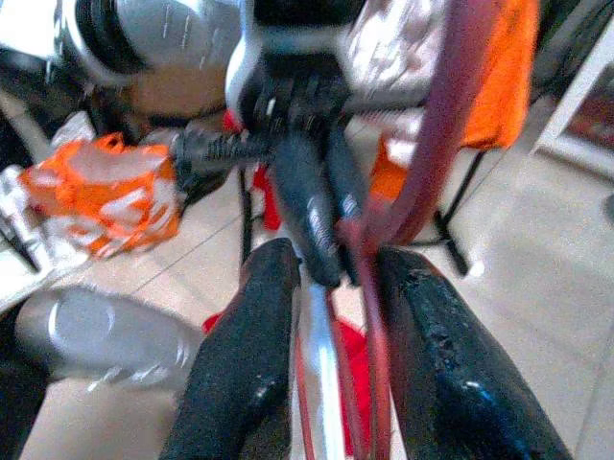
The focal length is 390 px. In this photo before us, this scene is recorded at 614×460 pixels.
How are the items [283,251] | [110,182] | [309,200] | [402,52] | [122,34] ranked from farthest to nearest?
[110,182] → [402,52] → [122,34] → [309,200] → [283,251]

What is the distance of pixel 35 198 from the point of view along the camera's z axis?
99.6 centimetres

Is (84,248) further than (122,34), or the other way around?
(84,248)

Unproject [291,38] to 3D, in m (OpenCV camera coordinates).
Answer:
(-0.007, -0.079, 0.161)

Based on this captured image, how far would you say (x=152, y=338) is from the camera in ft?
1.438

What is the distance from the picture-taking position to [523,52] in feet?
2.309

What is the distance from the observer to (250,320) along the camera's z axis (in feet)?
0.214

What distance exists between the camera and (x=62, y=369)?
0.383 meters

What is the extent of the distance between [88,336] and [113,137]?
2.658ft

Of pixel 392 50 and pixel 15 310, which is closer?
pixel 15 310

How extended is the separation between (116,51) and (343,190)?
8.36 inches

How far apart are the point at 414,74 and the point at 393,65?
58 mm

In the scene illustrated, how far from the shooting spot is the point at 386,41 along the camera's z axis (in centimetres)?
79.5

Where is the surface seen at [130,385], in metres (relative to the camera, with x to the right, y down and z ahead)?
(-0.203, 0.183, 0.443)

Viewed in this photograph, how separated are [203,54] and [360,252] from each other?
8.68 inches

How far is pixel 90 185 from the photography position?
96.1 centimetres

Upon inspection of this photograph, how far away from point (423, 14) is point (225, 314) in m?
0.795

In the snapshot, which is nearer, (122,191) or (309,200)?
(309,200)

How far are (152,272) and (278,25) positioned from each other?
3.664ft

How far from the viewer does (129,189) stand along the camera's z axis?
3.267ft

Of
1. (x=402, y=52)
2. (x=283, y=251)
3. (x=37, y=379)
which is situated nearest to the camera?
(x=283, y=251)

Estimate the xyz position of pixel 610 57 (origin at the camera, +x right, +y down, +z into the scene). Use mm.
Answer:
(1000, -560, 1264)

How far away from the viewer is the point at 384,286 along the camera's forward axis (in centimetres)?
8.2
